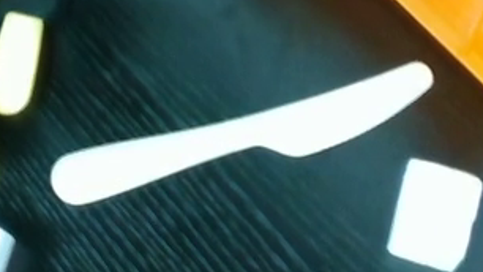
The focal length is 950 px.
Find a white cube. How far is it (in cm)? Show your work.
Pixel: (434, 211)
Edge pixels: (421, 264), (448, 166)
Size in pixels = sqrt((448 - 421)^2 + (264 - 166)^2) = 102 px
Physical size: about 4.2 cm
Depth = focal length * physical size / size in pixels = 950 * 4.2 / 102 = 39.1 cm
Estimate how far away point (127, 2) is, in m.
0.457
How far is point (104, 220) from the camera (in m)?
0.420
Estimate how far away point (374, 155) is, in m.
0.416
